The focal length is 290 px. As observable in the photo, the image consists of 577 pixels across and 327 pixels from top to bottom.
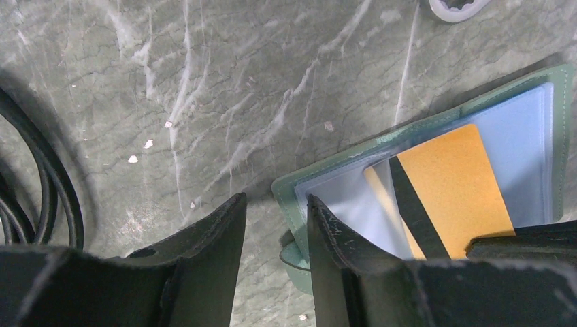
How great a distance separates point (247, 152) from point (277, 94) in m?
0.03

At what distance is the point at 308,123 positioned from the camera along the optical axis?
0.14 metres

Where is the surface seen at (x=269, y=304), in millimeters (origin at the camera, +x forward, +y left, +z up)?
(186, 11, -89)

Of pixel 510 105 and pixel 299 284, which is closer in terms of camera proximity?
pixel 510 105

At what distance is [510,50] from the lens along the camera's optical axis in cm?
14.1

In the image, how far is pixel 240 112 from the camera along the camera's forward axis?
0.441 ft

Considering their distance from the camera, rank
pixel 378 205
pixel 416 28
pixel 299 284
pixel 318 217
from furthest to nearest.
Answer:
1. pixel 299 284
2. pixel 378 205
3. pixel 416 28
4. pixel 318 217

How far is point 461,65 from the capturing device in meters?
0.14

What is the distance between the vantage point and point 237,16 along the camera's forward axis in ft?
0.39

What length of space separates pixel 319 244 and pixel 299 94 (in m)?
0.07

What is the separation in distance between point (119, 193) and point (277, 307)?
0.387 ft

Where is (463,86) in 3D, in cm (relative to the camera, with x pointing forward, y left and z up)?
(14.5, -8.7, 3.9)

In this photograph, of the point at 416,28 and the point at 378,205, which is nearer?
the point at 416,28

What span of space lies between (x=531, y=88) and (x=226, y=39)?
153mm

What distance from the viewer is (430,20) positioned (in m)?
0.13

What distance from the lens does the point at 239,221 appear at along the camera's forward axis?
13.1cm

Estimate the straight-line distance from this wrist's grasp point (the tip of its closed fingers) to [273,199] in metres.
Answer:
0.007

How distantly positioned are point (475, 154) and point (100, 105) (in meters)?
0.18

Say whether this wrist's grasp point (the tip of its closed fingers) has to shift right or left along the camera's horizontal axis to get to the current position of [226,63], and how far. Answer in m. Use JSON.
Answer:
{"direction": "left", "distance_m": 0.020}

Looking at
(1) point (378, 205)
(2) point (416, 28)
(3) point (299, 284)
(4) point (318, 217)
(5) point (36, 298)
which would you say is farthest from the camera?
(3) point (299, 284)

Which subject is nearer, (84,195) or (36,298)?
(36,298)

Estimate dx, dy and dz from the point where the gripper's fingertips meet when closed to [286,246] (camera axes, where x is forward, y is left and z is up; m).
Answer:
(0.020, -0.005, -0.029)

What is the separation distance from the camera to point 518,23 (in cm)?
13.6

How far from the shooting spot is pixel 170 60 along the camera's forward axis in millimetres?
122

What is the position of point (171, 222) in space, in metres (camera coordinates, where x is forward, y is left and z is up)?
(0.152, 0.061, -0.030)

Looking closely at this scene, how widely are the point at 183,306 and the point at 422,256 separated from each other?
0.15 m

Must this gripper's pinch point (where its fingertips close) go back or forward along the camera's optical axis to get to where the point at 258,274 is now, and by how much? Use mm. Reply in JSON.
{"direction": "forward", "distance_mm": 26}
